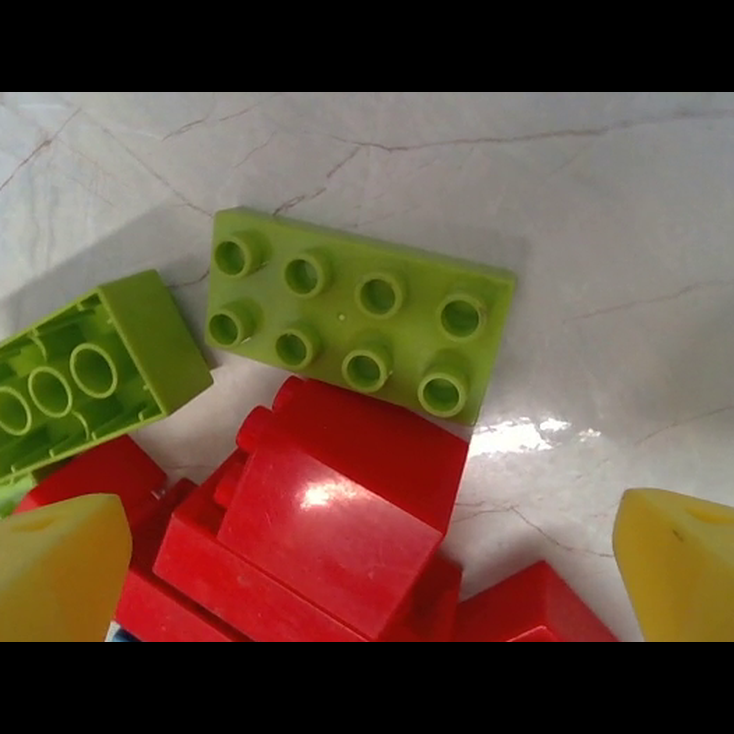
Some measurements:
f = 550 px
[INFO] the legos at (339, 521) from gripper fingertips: 11 millimeters
